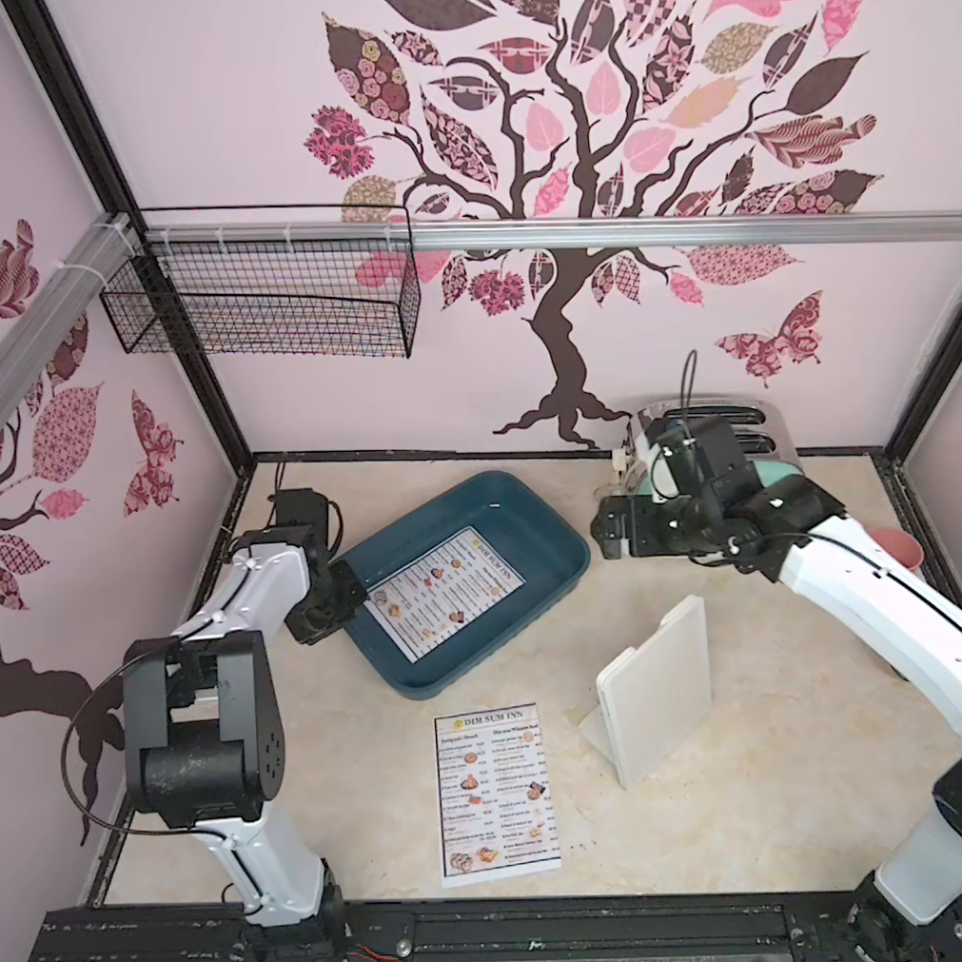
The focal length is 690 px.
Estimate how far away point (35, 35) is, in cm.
74.0
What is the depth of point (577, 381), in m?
1.18
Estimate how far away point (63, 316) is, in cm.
77.6
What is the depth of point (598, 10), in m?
0.77
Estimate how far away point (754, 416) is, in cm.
104.6
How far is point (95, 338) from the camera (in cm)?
85.9
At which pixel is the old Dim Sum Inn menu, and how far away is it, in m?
(494, 785), 0.871 m
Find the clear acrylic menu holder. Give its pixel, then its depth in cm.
(654, 696), 76.6 cm
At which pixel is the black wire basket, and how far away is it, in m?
(257, 282), 0.967 m
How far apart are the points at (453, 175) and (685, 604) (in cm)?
62.6
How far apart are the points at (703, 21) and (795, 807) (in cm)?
92.8
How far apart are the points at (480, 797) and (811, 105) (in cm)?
94.5
